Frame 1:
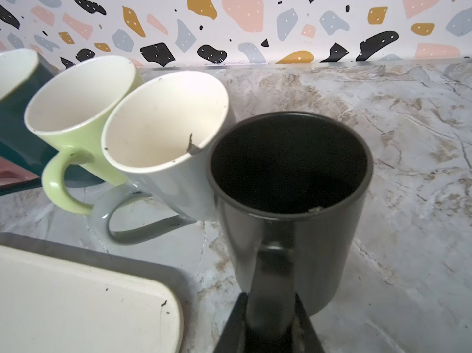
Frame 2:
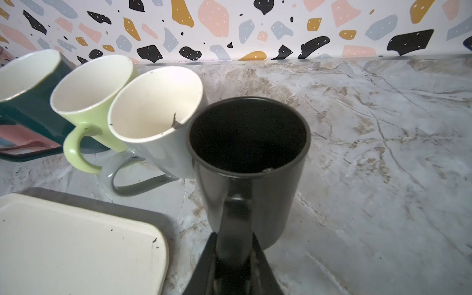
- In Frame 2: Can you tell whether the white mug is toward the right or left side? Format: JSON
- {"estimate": "left"}
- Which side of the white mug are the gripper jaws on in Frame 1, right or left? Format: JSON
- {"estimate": "right"}
